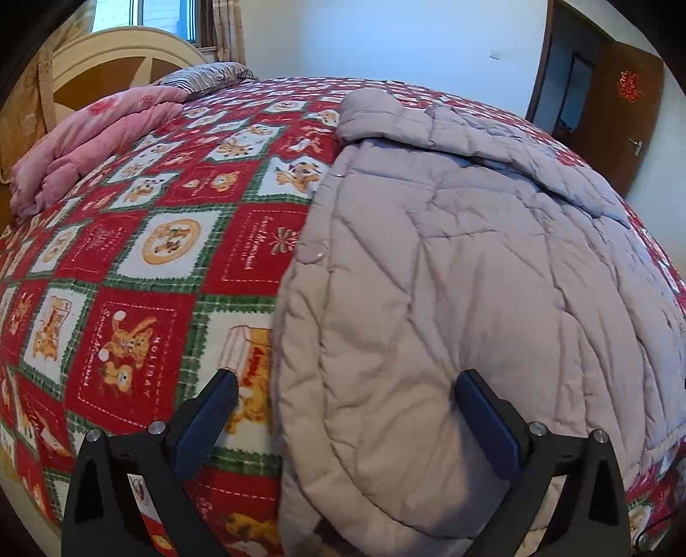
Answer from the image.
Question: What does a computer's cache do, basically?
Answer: It keeps recently or frequently used data close at hand so it can be fetched faster.

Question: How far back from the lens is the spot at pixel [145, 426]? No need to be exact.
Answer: 4 inches.

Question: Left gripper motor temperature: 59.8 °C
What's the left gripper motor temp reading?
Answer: The left gripper motor reads 59.8 °C.

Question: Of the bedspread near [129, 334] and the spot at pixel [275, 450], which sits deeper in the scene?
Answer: It's the bedspread near [129, 334].

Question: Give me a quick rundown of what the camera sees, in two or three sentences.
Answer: A bedroom with a large bed under a red, green and white patchwork-print cover, with a pale quilted item spread out on top. Pink bedding and a striped item sit near the curved headboard by the window, and a brown door stands open at the back right. Two dark gripper fingers with blue pads show at the bottom.

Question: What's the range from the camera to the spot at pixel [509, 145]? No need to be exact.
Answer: Roughly 10 inches.

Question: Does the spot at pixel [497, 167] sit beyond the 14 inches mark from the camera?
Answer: No.

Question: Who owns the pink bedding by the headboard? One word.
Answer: Unknown

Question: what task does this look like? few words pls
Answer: Probably folding or handling a quilted garment

